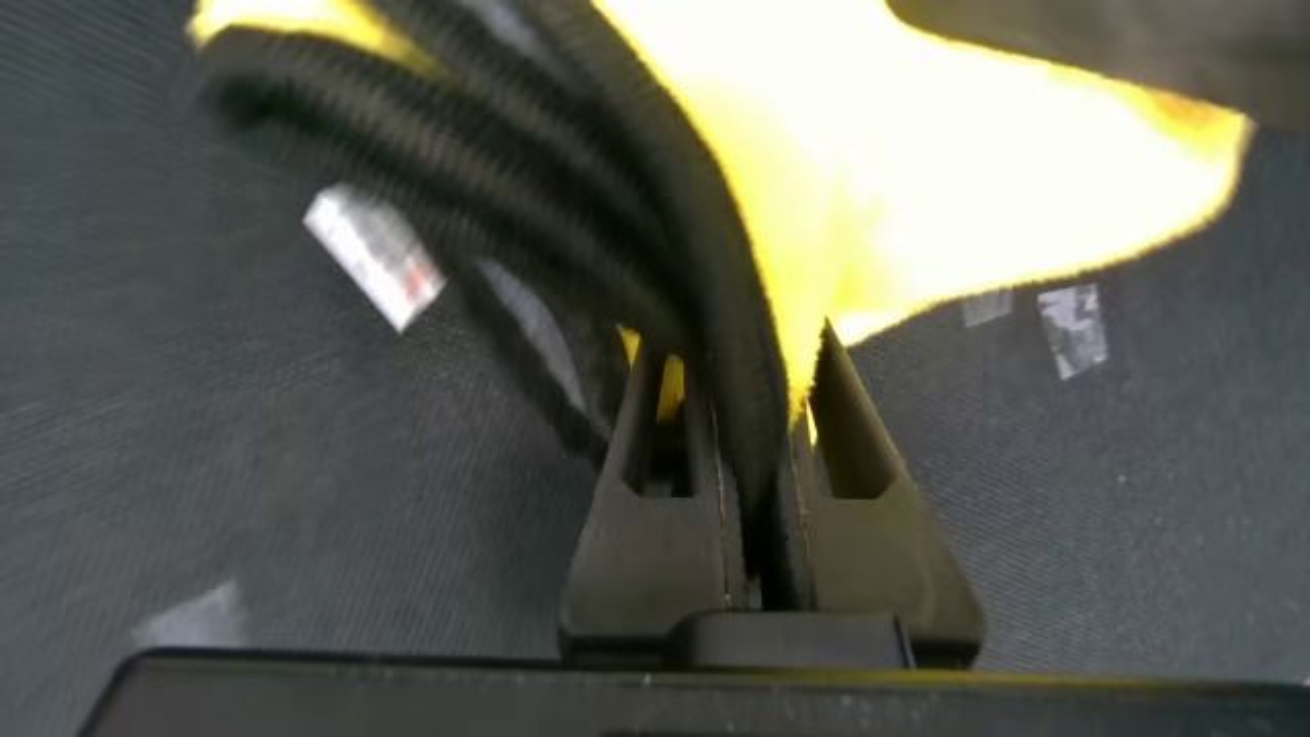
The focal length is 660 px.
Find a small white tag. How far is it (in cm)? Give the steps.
Position in the image: (365, 234)
Opposite edges: (325, 188), (426, 304)
Apparent size = √((426 - 325)² + (304 - 188)²) = 154 px
Physical size ≈ 2.7 cm
Distance = focal length · physical size / apparent size = 660 · 2.7 / 154 = 11.6 cm
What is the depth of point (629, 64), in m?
0.089
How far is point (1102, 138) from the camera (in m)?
0.132
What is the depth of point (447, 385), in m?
0.133
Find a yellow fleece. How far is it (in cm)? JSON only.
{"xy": [948, 170], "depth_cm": 12.6}
